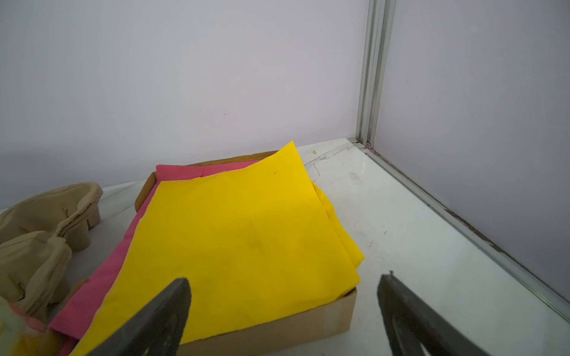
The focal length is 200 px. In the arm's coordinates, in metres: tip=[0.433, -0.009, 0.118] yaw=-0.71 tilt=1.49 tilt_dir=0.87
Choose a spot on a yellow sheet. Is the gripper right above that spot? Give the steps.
Yellow sheet: at (246, 231)
Spot straight below the gripper: (289, 341)
Offset right in the image ≈ -0.038 m
Offset up in the image ≈ 0.086 m
Image right, in the arm's axes = (cos(yaw), sin(yaw)) = (cos(-0.71), sin(-0.71)) = (0.758, -0.652)
Image up, in the arm's axes = (-sin(yaw), cos(yaw)) = (0.652, 0.758)
Move = offset right * image right + offset up * image up = -0.038 * (0.758, -0.652) + 0.086 * (0.652, 0.758) = (0.027, 0.090) m
Target = tip + move = (0.433, -0.009) + (0.027, 0.090) = (0.460, 0.081) m
Distance to move = sqrt(0.027^2 + 0.090^2) = 0.094 m
Lined up (within 0.02 m)? 0.094 >= 0.02, so no
